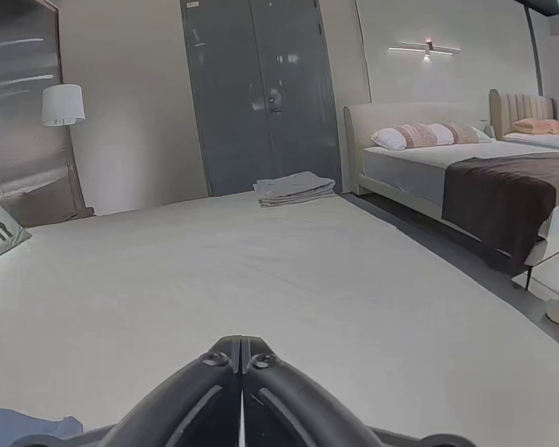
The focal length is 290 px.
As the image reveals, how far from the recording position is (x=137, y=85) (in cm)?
244.8

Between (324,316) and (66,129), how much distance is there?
122.30 inches

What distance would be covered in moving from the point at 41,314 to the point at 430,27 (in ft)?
13.873

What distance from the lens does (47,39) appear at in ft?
6.162

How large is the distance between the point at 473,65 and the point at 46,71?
5.046 m

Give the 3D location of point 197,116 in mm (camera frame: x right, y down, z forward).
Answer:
(-796, -1056, 2672)

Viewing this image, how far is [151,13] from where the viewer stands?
2.250 m

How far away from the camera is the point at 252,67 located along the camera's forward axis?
2.634 metres

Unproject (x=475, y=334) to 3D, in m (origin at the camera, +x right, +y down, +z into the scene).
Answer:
(0.298, 0.166, 0.361)

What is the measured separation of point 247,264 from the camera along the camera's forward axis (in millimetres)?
656

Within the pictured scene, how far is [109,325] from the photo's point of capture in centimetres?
45.3

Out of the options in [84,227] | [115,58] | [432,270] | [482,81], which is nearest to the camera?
[432,270]

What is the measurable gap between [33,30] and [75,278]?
277.5 centimetres

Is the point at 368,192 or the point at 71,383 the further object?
the point at 368,192

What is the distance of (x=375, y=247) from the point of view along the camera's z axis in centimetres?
67.8

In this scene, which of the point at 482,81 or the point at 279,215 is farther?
the point at 482,81

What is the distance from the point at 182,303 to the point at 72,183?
2.690 metres

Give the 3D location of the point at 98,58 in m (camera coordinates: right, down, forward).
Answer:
(-1.807, -1.688, 2.267)

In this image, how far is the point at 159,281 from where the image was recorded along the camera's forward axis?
610mm

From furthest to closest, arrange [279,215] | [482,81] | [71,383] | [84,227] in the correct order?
[482,81], [84,227], [279,215], [71,383]

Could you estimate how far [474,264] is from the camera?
58.37 inches

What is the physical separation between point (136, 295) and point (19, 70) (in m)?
2.507

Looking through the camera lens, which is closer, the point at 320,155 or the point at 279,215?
the point at 279,215
